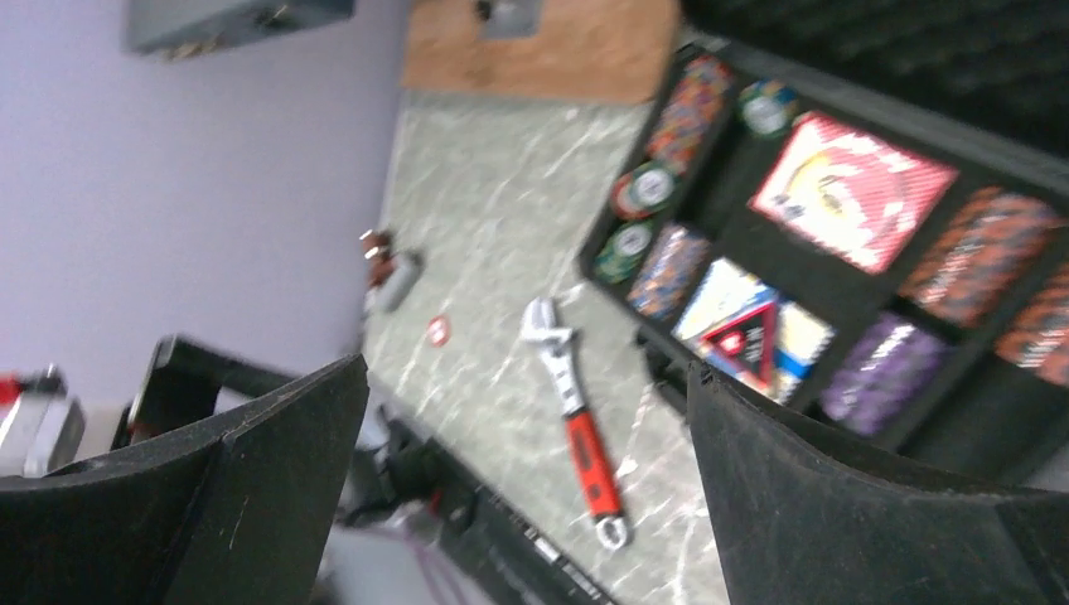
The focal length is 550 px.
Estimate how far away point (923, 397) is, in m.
0.304
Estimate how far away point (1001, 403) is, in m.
0.296
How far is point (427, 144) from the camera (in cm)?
74.3
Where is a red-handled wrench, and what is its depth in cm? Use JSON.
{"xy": [540, 333], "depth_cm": 57.2}
